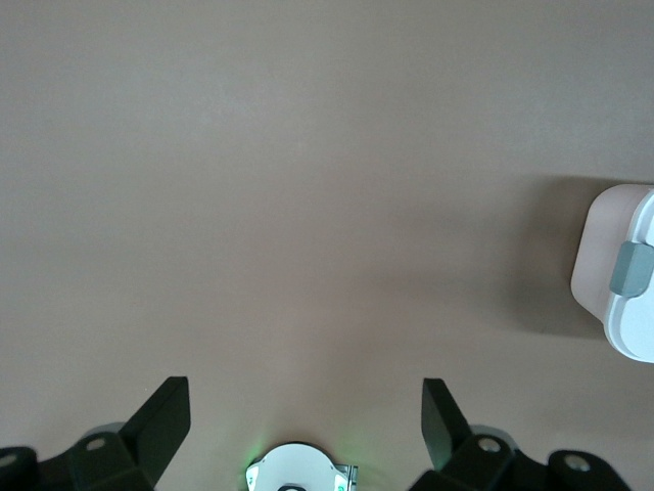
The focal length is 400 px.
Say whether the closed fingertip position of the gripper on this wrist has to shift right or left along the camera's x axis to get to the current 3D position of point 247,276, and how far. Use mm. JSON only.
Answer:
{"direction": "left", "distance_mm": 125}

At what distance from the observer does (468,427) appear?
0.380ft

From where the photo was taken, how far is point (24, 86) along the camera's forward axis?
58.8 centimetres

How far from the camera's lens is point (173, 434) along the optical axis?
0.450 feet

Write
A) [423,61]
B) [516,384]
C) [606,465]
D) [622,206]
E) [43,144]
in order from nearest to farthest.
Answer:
[606,465] → [622,206] → [423,61] → [43,144] → [516,384]

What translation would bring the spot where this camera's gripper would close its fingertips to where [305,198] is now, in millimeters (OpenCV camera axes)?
(-29, -141, 451)

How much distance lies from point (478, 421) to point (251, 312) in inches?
17.55

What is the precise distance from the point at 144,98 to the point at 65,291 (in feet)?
1.150

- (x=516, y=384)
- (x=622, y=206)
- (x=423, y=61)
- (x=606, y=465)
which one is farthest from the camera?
(x=516, y=384)

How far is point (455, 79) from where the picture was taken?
56.6 cm

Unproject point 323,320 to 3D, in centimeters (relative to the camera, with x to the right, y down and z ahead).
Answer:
(-1.1, 11.8, 66.3)

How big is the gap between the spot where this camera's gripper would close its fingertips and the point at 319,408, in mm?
585

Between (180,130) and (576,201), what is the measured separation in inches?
24.13

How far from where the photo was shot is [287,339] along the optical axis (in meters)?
0.674

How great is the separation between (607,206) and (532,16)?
0.282 metres

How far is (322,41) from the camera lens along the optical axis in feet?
1.838

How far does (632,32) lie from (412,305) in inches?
19.42

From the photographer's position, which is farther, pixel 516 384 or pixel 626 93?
pixel 516 384

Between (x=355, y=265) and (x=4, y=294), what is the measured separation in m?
0.600

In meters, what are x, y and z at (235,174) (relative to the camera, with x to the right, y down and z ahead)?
(-0.146, -0.116, 0.610)

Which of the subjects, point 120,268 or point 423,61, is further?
point 120,268

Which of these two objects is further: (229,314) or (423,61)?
(229,314)

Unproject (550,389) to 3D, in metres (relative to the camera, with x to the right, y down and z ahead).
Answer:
(0.381, 0.241, 0.680)

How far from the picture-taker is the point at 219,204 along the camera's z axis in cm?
62.2

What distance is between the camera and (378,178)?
0.604m

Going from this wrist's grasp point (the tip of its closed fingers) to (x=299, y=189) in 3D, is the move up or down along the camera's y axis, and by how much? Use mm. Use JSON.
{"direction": "up", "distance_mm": 155}

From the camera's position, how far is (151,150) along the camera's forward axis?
605 mm
